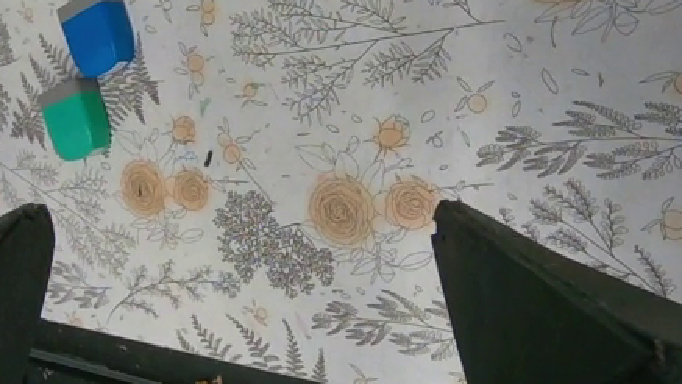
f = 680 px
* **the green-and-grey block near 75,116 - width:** 43 mm
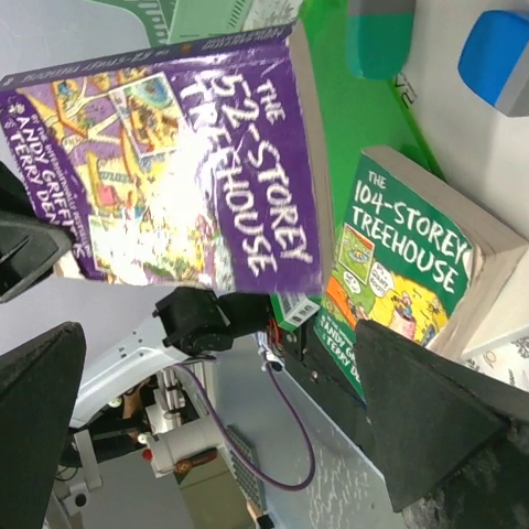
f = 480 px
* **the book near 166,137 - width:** 129 mm
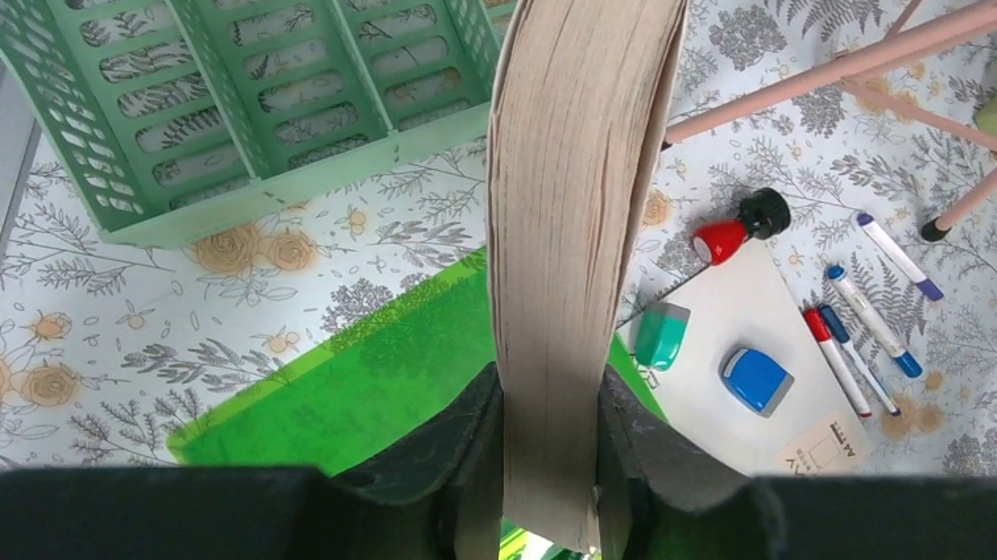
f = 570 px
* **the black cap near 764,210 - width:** 37 mm
